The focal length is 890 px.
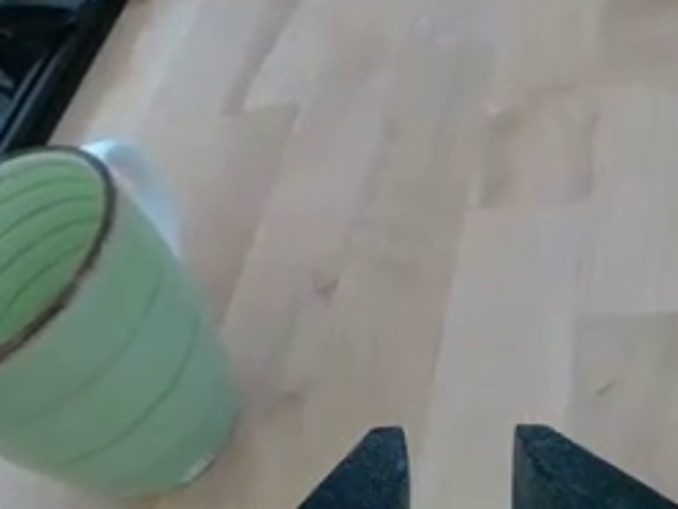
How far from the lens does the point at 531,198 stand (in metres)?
0.332

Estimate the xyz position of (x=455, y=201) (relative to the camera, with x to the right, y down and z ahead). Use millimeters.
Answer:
(46, -20, 346)

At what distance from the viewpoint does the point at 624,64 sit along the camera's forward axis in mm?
358

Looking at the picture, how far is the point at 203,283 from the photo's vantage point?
37.4 centimetres

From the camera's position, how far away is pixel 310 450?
0.980 ft

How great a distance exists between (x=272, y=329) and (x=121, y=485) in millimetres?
84

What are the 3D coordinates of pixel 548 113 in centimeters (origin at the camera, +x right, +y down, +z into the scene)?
(8.5, -5.6, 35.8)

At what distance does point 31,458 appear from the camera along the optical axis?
26.4 centimetres

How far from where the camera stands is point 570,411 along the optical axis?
0.270 meters

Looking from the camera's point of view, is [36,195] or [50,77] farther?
[50,77]

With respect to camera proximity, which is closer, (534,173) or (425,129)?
(534,173)

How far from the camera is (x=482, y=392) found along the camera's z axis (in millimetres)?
286

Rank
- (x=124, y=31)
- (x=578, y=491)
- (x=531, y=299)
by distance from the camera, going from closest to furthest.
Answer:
(x=578, y=491)
(x=531, y=299)
(x=124, y=31)

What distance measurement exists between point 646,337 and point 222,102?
25.7cm

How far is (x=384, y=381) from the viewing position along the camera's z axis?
30.5 cm

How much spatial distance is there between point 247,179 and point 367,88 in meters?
0.070

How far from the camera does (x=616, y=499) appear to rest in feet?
0.267

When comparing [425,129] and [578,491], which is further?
[425,129]

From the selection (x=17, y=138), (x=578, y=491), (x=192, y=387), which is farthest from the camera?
(x=17, y=138)

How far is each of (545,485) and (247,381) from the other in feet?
0.822

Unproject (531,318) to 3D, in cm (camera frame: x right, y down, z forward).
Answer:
(6.5, 2.2, 29.7)

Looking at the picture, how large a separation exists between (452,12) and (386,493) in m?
0.373

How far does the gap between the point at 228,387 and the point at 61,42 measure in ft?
0.972
